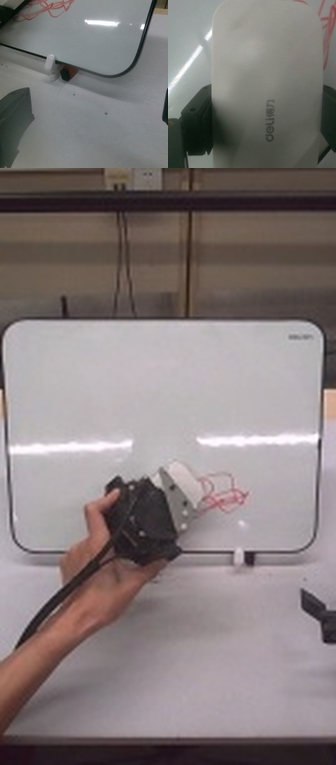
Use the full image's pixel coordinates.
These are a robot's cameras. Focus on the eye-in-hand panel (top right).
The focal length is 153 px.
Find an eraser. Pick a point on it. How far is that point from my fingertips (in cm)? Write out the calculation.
Where the fingertips would meet: at (263, 94), depth ≈ 11.4 cm
Eraser: at (267, 87), depth ≈ 7.8 cm
Ahead = object depth - fingertip depth = 7.8 - 11.4 = -3.6 cm
Right of the fingertips ≈ -0.1 cm
Down from the fingertips ≈ -0.6 cm
Straight-line distance = sqrt(ahead^2 + right^2 + down^2) = sqrt((-3.6)^2 + (-0.1)^2 + (-0.6)^2) = 3.7 cm
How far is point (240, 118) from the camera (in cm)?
7.9
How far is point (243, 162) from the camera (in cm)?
7.9
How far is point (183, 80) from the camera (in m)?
0.136
